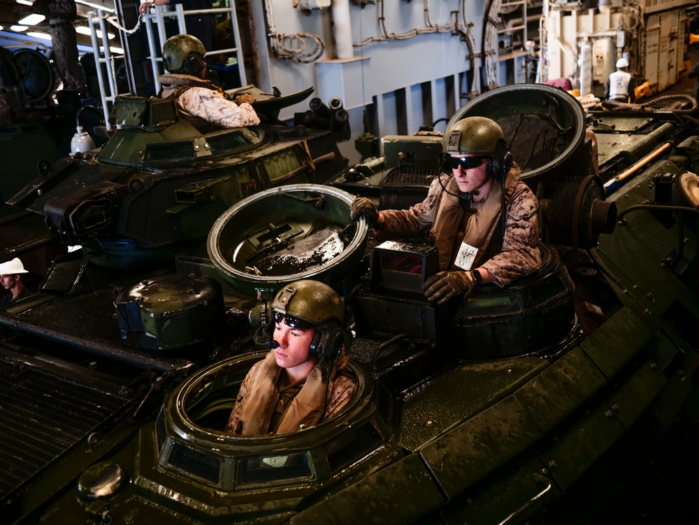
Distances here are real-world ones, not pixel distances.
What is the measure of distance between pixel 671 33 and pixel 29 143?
11.8 meters

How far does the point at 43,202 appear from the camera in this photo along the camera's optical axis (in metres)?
6.25

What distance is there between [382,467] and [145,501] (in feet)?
3.38

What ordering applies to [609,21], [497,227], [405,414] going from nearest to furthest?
[405,414], [497,227], [609,21]

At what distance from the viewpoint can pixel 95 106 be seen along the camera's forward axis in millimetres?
12367

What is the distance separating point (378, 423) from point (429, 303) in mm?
921

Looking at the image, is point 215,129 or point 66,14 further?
point 66,14

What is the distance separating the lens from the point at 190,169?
609cm

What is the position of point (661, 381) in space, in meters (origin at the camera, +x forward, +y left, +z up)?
(4.82, -1.92, -0.73)

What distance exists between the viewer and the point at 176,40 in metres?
6.85

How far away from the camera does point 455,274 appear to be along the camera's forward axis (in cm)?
418

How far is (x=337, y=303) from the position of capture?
11.7 ft

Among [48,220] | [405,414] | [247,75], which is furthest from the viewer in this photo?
[247,75]

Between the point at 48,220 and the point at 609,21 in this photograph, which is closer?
the point at 48,220

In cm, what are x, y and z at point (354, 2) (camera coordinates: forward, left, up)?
(1247, -7, 412)

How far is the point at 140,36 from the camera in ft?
35.9

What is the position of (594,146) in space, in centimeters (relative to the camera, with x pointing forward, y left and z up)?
(628, -196, 92)

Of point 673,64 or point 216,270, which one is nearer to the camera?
point 216,270

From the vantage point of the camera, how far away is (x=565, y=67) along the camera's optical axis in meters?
14.5

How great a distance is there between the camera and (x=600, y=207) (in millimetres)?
5227

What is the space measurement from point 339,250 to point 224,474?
206 cm

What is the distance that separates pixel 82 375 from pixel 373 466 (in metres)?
1.93

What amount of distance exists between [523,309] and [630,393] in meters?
0.83
